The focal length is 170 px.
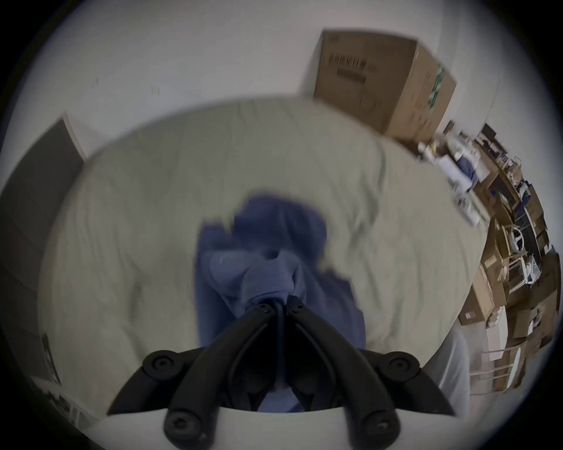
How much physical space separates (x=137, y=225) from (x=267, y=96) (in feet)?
2.682

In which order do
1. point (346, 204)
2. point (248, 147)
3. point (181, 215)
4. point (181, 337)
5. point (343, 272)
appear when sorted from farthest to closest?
point (248, 147) → point (346, 204) → point (181, 215) → point (343, 272) → point (181, 337)

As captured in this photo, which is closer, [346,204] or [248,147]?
[346,204]

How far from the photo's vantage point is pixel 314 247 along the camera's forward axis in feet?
0.809

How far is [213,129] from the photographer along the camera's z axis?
45.0 centimetres

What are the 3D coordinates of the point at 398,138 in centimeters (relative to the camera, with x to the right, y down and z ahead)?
(55.2, -41.4, 59.0)

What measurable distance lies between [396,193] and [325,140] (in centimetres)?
25.9

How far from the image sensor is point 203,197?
0.295 meters

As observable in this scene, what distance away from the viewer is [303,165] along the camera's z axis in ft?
1.222

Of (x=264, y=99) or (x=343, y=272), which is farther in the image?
(x=264, y=99)

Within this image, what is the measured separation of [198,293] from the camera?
200 mm

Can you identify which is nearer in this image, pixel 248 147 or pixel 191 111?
pixel 248 147

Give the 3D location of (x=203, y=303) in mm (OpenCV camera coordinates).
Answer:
(-104, 103, 192)

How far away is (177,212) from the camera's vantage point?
27.2 cm

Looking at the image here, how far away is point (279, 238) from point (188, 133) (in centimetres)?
48.3

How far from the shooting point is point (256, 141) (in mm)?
416

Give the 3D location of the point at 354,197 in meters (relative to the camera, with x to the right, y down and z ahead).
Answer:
(0.154, -0.060, 0.330)

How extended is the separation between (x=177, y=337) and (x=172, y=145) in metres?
0.498

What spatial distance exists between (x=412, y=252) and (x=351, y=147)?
354 millimetres

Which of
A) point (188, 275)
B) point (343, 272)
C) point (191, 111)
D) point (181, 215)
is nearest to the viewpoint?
point (188, 275)

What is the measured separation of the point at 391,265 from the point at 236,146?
447mm

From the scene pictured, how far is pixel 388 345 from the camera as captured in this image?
176 millimetres

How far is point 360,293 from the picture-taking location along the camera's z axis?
22.1cm
